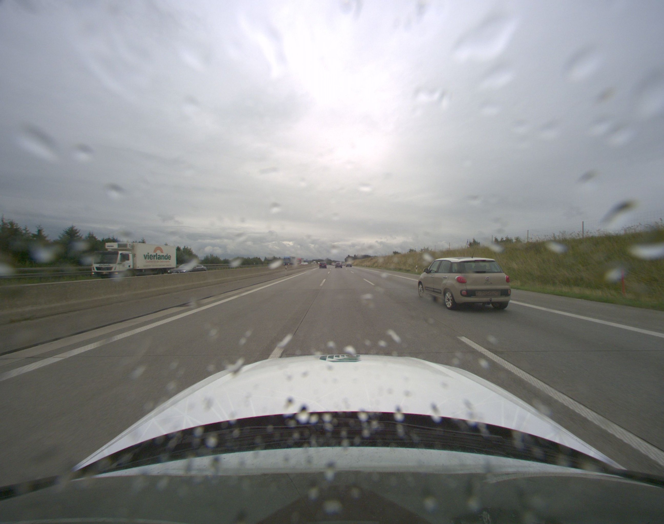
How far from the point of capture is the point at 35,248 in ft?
154

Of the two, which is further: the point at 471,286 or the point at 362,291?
the point at 362,291

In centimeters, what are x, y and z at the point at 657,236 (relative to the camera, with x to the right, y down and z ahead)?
(1717, -130, 1331)

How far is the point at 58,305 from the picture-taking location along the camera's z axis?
23.8ft

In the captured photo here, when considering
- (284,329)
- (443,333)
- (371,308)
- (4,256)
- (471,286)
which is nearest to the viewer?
(443,333)

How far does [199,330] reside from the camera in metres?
5.72

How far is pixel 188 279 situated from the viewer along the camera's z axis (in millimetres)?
13689

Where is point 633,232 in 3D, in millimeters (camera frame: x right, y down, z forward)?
(17685, -1649, 14791)

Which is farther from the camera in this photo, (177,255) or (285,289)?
(177,255)

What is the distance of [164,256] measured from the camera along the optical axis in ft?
87.9

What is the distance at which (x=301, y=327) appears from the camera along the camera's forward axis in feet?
19.2

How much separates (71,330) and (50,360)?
244 cm

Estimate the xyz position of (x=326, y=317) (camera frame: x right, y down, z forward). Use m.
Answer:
(-0.29, 1.56, 6.89)

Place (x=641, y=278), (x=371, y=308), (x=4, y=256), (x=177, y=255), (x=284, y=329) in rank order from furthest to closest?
(x=4, y=256) > (x=177, y=255) > (x=641, y=278) > (x=371, y=308) > (x=284, y=329)

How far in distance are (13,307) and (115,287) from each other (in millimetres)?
2931

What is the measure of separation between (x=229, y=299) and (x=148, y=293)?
3558 mm

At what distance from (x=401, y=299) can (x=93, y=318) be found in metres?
9.79

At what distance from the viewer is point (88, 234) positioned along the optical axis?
57790mm

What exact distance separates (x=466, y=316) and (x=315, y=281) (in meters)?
14.5

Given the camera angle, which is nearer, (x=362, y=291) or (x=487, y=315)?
(x=487, y=315)

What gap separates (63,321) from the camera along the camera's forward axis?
6.41m

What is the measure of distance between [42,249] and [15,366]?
67.0 metres

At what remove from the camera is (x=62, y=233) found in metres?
55.0
